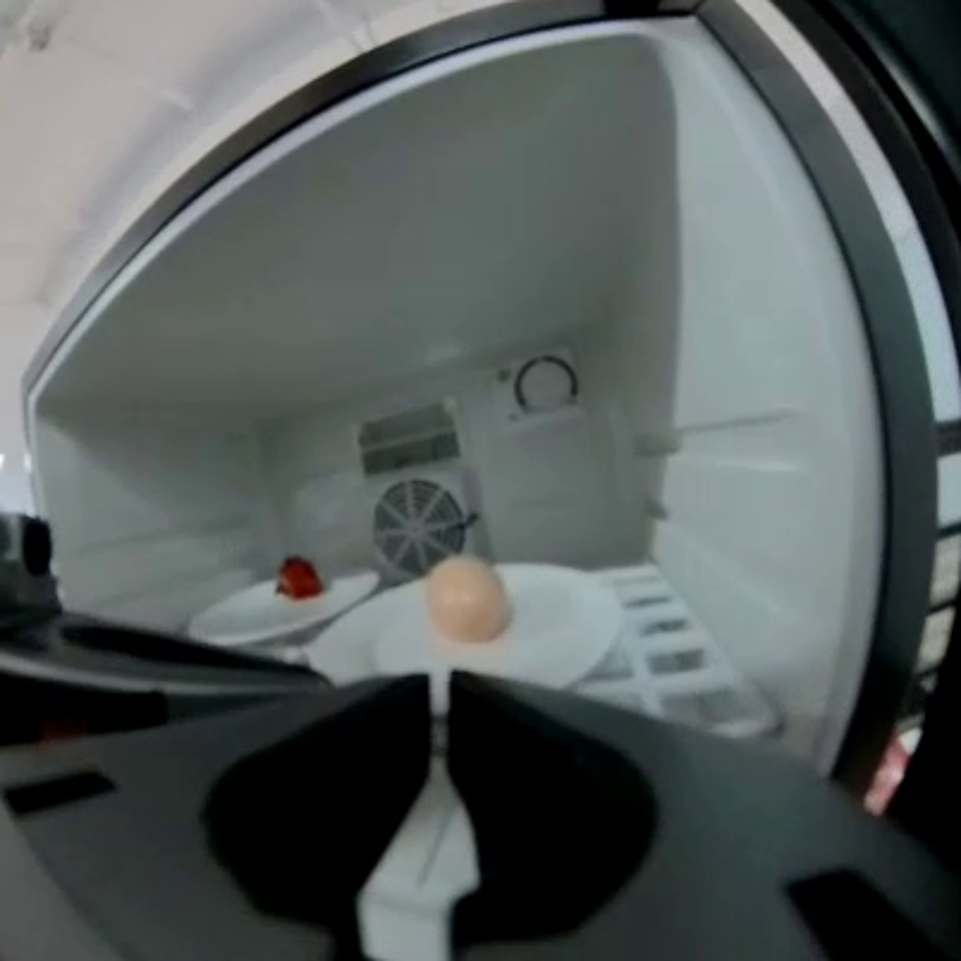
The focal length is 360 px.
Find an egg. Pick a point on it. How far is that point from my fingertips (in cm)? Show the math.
Where the fingertips would meet: pixel (412, 670), depth ≈ 10.7 cm
Egg: pixel (469, 603), depth ≈ 16.7 cm
Ahead = object depth − fingertip depth = 16.7 − 10.7 = 6.0 cm
Right of the fingertips ≈ 2.4 cm
Down from the fingertips ≈ -0.4 cm
Distance = √(ahead² + right² + down²) = √(6.0² + 2.4² + (-0.4)²) = 6.5 cm
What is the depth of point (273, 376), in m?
0.23
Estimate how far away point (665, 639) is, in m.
0.13
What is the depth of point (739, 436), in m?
0.09
